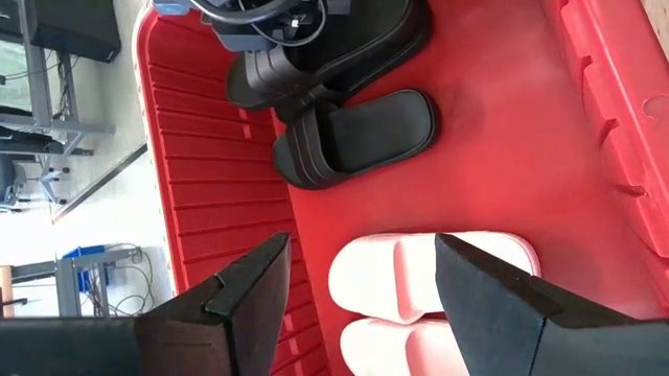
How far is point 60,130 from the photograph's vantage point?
299.8 centimetres

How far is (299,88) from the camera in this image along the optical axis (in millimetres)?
404

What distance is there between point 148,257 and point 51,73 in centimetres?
213.4

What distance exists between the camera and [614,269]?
0.301 m

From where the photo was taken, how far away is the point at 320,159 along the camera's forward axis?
43.3cm

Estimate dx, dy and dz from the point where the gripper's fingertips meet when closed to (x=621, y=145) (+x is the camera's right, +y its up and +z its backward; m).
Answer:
(0.114, 0.039, -0.037)

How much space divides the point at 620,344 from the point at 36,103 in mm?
3962

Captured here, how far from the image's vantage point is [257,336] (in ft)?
0.240

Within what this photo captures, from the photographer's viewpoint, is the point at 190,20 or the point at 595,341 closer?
the point at 595,341

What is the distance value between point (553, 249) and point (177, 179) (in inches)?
16.22

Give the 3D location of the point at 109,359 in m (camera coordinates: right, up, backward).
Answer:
(-0.024, -0.018, -0.036)

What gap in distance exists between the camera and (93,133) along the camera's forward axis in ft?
10.399

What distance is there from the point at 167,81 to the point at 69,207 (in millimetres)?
4750

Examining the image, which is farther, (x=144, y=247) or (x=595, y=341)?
(x=144, y=247)

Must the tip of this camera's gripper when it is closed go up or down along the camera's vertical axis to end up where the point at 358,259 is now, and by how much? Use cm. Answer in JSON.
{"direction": "down", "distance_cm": 6.6}

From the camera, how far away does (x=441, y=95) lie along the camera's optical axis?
1.277 ft

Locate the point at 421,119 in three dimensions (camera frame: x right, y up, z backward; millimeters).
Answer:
(97, 82, -388)

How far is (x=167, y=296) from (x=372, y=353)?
2743 mm

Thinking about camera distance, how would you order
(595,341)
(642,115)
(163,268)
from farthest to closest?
(163,268) > (642,115) > (595,341)

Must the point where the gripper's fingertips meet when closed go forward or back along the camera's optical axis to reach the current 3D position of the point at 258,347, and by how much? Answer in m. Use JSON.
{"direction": "back", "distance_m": 0.035}

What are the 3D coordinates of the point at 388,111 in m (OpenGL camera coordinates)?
(0.062, 0.097, -0.412)

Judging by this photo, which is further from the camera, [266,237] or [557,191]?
[266,237]

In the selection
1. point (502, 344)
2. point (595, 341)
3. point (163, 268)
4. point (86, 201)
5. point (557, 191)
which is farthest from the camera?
point (86, 201)

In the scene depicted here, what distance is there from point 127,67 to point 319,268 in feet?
11.071

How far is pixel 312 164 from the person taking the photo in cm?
44.4

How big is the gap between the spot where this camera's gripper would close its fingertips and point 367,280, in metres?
0.318

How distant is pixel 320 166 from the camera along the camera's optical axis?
43.5cm
